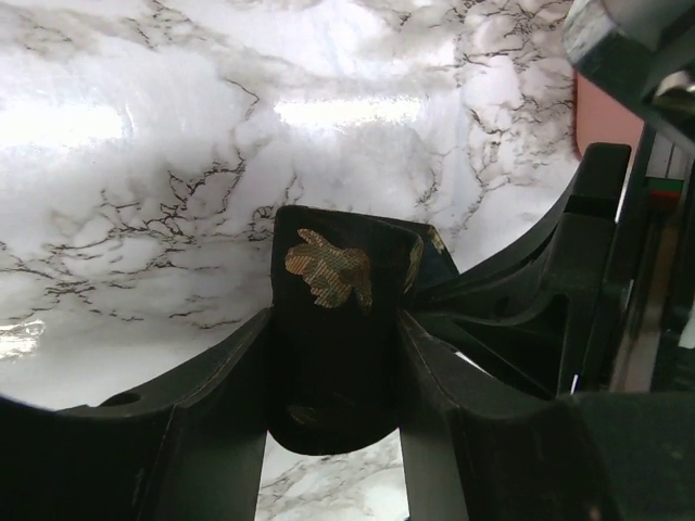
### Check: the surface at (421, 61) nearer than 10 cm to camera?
No

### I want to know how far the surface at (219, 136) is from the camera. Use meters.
About 0.172 m from the camera.

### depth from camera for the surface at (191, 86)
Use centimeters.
16.4 cm or so.

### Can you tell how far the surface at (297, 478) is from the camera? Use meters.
I'd estimate 0.223 m.

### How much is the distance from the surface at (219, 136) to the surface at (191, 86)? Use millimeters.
Close to 21 mm.

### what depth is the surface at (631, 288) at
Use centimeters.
9.2 cm or so.

